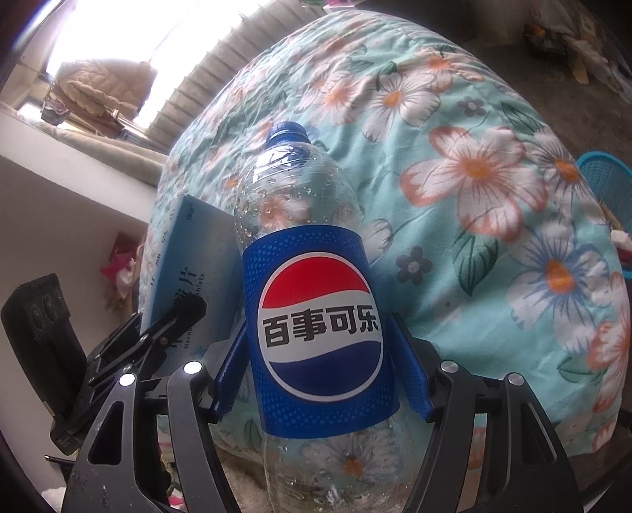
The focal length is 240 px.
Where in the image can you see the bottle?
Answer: (316,324)
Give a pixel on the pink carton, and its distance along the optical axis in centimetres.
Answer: Pink carton not found.
